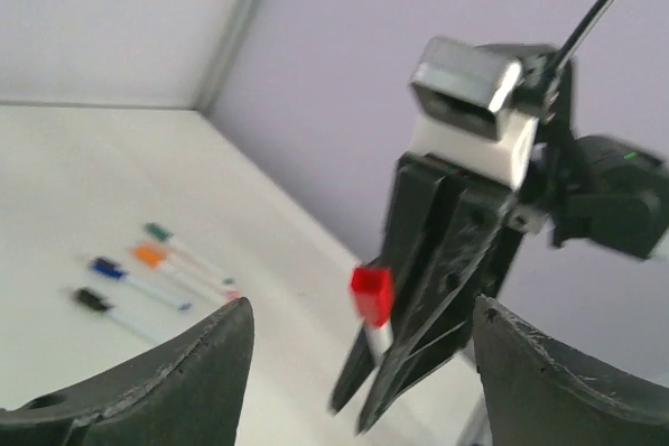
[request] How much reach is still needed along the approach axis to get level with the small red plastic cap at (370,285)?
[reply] ~2.6 centimeters
